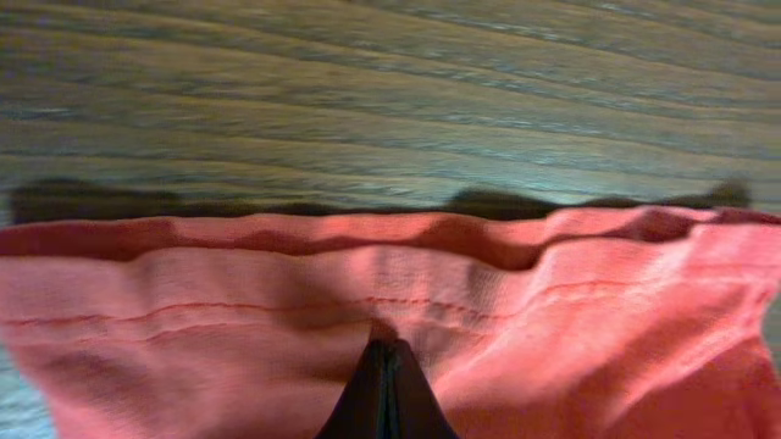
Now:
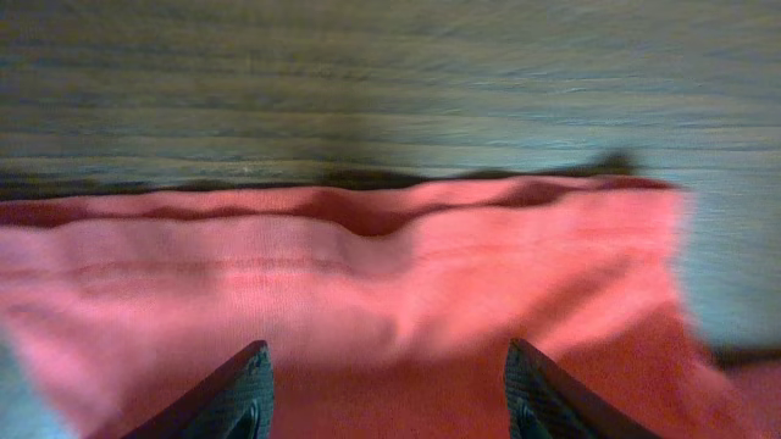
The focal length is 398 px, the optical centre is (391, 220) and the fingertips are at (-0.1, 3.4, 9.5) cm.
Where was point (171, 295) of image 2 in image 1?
[258, 345]
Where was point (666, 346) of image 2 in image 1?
[752, 387]
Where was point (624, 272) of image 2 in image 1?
[728, 311]
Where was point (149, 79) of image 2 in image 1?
[273, 64]
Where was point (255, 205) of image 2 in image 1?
[373, 234]
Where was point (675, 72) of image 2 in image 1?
out of view
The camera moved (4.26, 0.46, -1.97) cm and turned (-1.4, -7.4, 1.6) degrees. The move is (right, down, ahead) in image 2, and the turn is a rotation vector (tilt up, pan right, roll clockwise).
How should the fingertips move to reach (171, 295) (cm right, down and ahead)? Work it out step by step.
Match in image 1: (258, 345)
Lens distortion: small
Without the rotation = (258, 345) rotated by (1.4, 7.4, -1.6) degrees = (317, 333)
Disparity in x = 317 − 171 = 146 px
Pixels from centre = 317 − 391 = -74 px
Depth = (focal length × move right − pixels from centre × move ahead) / disparity = (398 × 4.26 − (-74) × (-1.97)) / 146 = (1695.48 − 145.78) / 146 = 1549.7 / 146 = 10.6 cm
Right of the camera = (x − centre x) × depth / focal length = (171 − 391) × 10.6 / 398 = -5.9 cm
Down from the camera = (y − centre y) × depth / focal length = (295 − 220) × 10.6 / 398 = 2.0 cm
From the fingertips = (right, down, depth) − fingertips = (-5.9, 2.0, 10.6) − (-0.1, 3.4, 9.5) = (-5.8, -1.4, 1.1) cm
Between the fingers? no
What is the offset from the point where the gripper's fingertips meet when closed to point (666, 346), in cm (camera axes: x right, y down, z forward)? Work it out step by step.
Match in image 1: (752, 387)
Lens distortion: small
Without the rotation = (752, 387) rotated by (1.4, 7.4, -1.6) degrees = (859, 386)
Disparity in x = 859 − 666 = 193 px
Pixels from centre = 859 − 391 = 468 px
Depth = (focal length × move right − pixels from centre × move ahead) / disparity = (398 × 4.26 − 468 × (-1.97)) / 193 = (1695.48 − (-921.96)) / 193 = 2617.44 / 193 = 13.6 cm
Right of the camera = (x − centre x) × depth / focal length = (666 − 391) × 13.6 / 398 = 9.4 cm
Down from the camera = (y − centre y) × depth / focal length = (346 − 220) × 13.6 / 398 = 4.3 cm
From the fingertips = (right, down, depth) − fingertips = (9.4, 4.3, 13.6) − (-0.1, 3.4, 9.5) = (9.5, 0.9, 4.1) cm
Between the fingers? no
